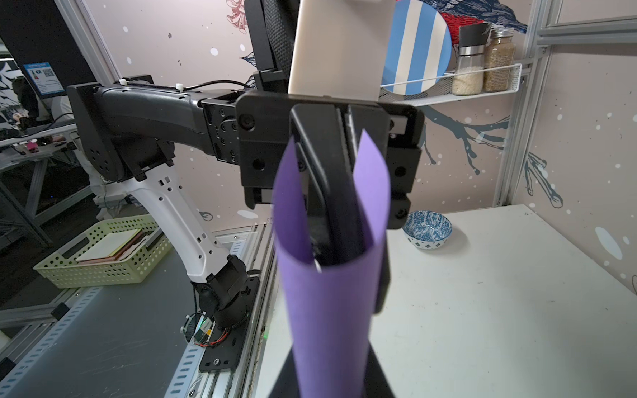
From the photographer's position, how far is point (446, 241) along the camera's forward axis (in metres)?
0.61

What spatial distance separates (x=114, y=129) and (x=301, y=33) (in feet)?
1.05

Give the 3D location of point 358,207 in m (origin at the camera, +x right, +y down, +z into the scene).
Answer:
(0.013, 0.003, 0.079)

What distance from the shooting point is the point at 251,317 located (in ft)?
1.76

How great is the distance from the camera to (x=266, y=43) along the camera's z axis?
18.7 centimetres

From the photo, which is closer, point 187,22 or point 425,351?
point 425,351

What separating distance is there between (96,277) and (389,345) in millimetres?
776

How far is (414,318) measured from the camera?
0.47 metres

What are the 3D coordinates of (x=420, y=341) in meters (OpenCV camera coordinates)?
(0.186, 0.239, 0.434)

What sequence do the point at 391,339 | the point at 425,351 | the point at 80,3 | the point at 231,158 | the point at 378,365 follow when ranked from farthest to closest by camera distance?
the point at 80,3
the point at 391,339
the point at 425,351
the point at 231,158
the point at 378,365

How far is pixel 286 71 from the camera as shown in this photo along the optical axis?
188 millimetres

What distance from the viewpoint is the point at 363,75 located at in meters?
0.13

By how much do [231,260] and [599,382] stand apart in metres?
0.61

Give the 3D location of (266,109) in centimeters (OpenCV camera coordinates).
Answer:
(-2.4, -4.0, 11.5)

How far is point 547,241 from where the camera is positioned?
0.56 metres

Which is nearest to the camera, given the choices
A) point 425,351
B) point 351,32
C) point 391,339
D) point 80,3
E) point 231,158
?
point 351,32

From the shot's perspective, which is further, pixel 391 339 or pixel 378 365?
pixel 391 339

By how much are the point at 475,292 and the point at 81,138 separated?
0.70 m

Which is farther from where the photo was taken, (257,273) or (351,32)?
(257,273)

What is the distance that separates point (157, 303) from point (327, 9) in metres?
0.72

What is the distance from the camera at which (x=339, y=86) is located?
12.8 centimetres

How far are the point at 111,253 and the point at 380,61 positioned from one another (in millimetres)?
935

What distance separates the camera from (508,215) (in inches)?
25.77
